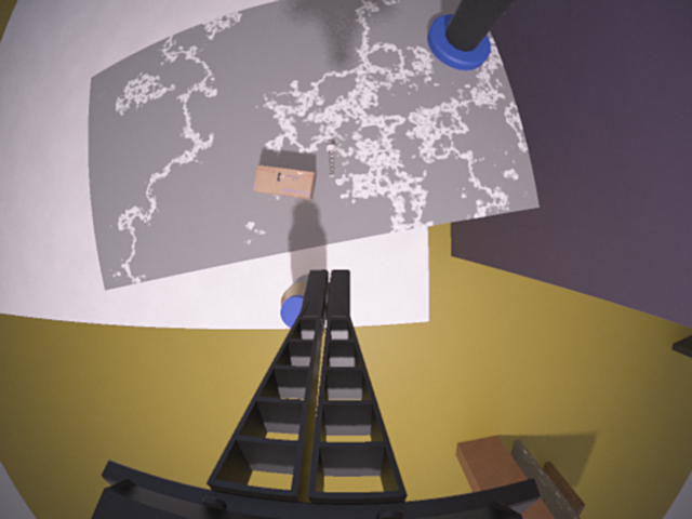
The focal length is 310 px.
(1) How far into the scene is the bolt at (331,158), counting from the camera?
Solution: 360 millimetres
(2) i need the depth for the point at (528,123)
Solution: 607 millimetres
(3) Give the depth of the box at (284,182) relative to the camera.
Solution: 341 millimetres
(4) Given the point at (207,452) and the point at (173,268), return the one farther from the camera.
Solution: the point at (207,452)
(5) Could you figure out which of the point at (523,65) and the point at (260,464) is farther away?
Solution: the point at (523,65)
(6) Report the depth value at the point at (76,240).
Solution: 379 millimetres
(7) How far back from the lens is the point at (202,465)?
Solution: 1418 millimetres
